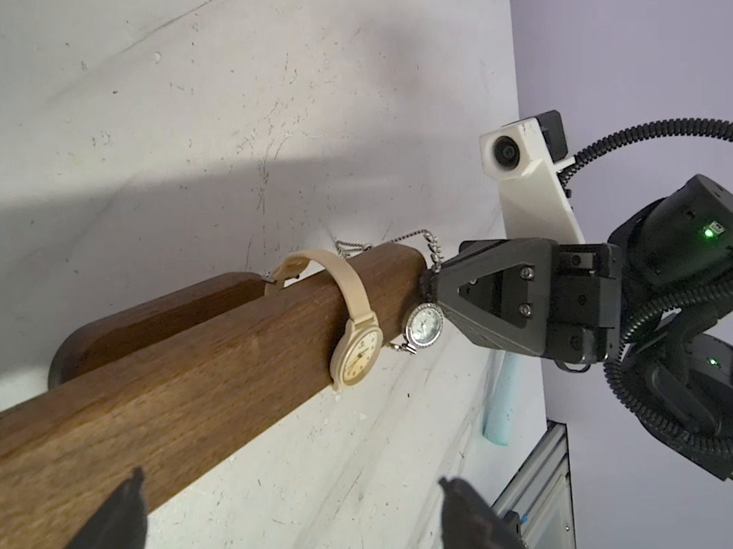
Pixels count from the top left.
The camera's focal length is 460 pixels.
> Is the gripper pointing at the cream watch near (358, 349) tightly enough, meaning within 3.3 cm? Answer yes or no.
No
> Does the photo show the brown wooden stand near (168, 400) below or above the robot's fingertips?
Above
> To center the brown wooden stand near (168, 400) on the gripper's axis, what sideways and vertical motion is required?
Left 4.4 cm, then down 2.4 cm
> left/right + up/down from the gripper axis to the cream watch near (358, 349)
Right 2.7 cm, then down 4.9 cm
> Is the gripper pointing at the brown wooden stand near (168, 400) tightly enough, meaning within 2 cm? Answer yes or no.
No
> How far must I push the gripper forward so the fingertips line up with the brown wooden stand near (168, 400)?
5.3 cm
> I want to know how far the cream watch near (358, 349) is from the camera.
21.5 cm
